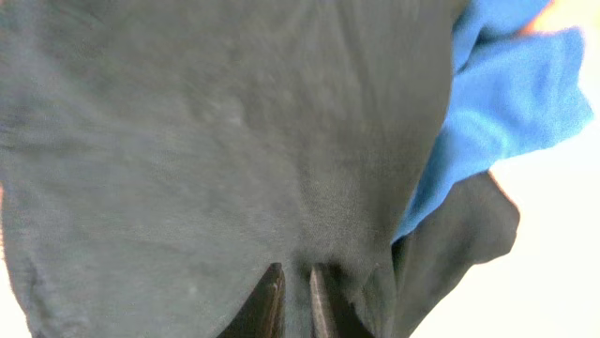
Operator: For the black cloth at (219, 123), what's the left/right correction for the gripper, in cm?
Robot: Approximately 6.0 cm to the left.
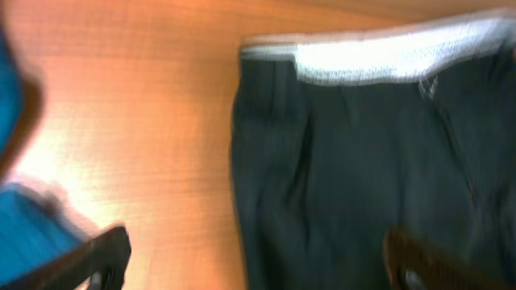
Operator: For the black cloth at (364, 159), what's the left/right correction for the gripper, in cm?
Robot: Approximately 11.9 cm to the right.
